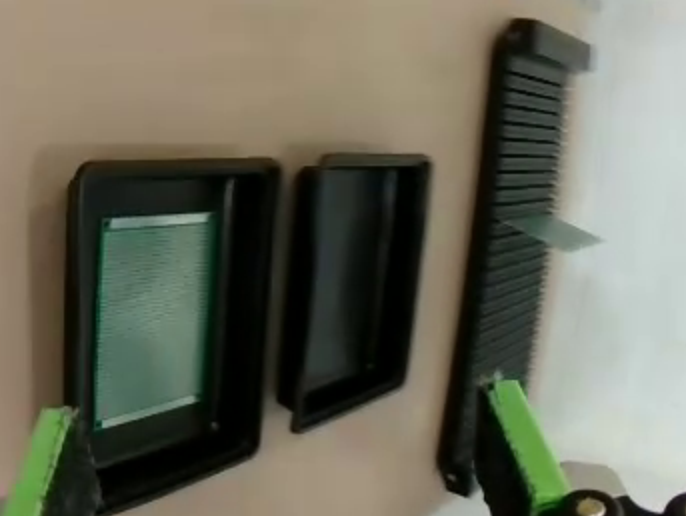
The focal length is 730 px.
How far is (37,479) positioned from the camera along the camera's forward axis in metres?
0.112

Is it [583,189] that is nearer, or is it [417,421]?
[417,421]

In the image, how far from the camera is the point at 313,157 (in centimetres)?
47.4

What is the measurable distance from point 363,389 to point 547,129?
369mm

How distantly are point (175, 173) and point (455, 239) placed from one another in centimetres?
36.8

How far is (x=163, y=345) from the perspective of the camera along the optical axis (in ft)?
1.307

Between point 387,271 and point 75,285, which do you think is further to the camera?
point 387,271

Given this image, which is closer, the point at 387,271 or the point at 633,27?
the point at 387,271

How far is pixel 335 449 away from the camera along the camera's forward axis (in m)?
0.572

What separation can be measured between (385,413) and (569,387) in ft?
4.623

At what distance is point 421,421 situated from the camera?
0.685 m

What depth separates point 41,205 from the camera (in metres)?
0.319

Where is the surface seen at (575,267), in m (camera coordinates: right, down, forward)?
(0.617, 0.031, 1.859)

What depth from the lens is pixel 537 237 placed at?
76.5 cm

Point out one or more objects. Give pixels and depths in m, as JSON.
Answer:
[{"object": "rack", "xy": [515, 183], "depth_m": 0.698}, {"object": "filled tray", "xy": [85, 301], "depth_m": 0.320}]

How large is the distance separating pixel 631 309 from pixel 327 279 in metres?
1.473

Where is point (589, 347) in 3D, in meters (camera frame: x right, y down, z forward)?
(0.655, 0.245, 1.848)

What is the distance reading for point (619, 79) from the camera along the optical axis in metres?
1.727
